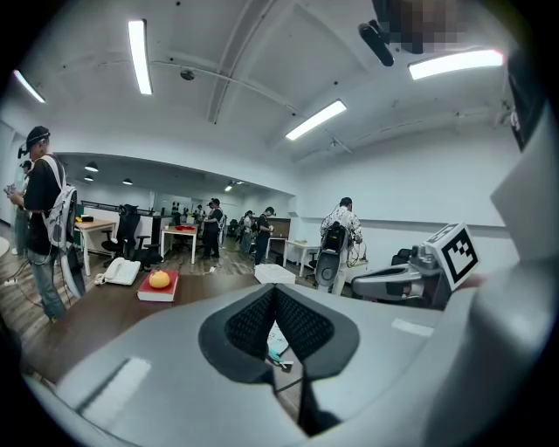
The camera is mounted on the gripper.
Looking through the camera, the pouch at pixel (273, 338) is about 1 foot away.
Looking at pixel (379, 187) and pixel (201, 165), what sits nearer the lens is pixel (379, 187).
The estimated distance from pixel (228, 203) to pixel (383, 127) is 19 feet.
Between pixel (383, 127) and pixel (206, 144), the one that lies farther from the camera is pixel (206, 144).
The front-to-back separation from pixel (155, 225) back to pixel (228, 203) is 12 feet.
